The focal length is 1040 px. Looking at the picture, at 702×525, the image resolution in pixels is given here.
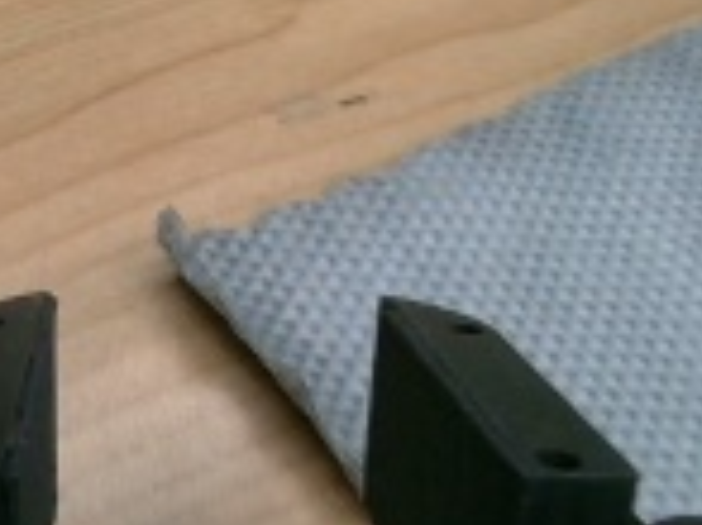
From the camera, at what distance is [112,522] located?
0.119 metres

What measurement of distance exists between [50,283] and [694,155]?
11.0cm

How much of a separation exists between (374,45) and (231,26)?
0.025 m

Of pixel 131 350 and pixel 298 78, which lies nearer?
pixel 131 350

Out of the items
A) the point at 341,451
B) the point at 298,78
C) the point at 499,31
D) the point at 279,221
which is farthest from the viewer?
the point at 499,31

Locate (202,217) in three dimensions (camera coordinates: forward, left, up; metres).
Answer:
(0.151, 0.022, 0.007)

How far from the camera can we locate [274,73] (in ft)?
0.572

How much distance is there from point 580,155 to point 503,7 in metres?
0.037

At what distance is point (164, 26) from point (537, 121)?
0.063 metres

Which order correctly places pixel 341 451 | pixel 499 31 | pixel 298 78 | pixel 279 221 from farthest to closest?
1. pixel 499 31
2. pixel 298 78
3. pixel 279 221
4. pixel 341 451

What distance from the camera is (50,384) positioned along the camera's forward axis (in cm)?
9.4

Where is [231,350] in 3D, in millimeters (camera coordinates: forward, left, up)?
(139, 16, -12)

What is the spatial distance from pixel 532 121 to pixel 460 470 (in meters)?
0.108

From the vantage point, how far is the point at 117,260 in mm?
142

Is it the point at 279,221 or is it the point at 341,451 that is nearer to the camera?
the point at 341,451

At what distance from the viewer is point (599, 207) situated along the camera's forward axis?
173mm

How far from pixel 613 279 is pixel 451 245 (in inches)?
0.97

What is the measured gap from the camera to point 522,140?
0.178 meters

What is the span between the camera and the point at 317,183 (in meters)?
0.162

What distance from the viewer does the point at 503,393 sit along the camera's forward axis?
0.282ft

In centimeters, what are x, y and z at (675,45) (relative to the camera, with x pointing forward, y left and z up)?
(20.6, -5.6, 3.9)

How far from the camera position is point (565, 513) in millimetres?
75

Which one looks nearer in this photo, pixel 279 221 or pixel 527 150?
pixel 279 221
